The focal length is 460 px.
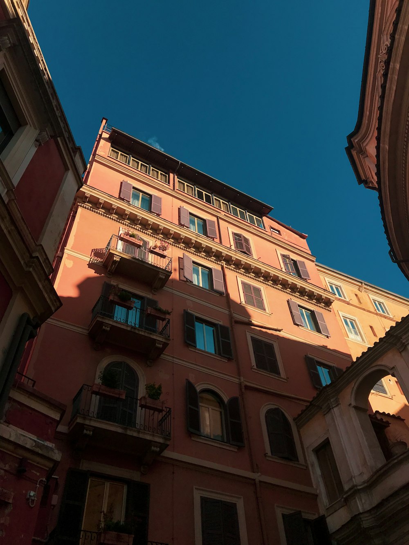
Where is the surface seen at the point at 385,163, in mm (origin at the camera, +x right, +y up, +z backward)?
(4964, 2995, -12719)

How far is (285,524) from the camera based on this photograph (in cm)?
1351

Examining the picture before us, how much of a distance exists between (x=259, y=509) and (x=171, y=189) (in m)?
16.9

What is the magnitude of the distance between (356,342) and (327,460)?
1198cm

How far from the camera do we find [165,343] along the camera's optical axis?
15.4 m

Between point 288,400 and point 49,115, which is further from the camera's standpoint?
point 288,400

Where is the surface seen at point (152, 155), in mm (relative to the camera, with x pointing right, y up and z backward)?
(-3004, 6815, -26922)

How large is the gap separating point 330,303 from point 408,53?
52.1 ft

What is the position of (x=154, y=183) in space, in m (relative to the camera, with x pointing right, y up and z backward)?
(-2.67, 4.77, -24.91)

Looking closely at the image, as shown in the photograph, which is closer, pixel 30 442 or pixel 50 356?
pixel 30 442

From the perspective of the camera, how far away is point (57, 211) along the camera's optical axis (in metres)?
10.5

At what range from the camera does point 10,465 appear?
7234 mm

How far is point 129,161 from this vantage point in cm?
2594

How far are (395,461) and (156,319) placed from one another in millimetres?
8633

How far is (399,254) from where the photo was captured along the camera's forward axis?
14.2 m

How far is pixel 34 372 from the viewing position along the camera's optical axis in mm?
13031

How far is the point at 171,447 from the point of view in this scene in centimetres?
1361

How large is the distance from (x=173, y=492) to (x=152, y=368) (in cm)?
405

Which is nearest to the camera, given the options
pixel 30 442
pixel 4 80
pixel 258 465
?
pixel 30 442

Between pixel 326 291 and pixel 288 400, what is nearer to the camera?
pixel 288 400

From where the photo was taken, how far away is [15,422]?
7855 mm

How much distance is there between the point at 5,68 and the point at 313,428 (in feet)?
45.7

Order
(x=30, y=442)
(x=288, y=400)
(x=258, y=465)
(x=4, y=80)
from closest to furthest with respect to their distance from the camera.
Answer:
(x=30, y=442)
(x=4, y=80)
(x=258, y=465)
(x=288, y=400)
